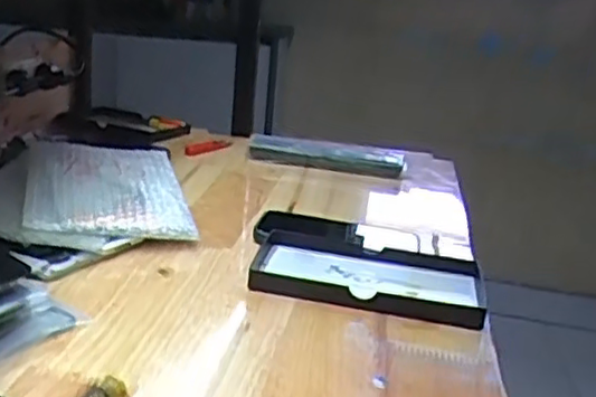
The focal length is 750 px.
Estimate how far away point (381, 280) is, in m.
0.59
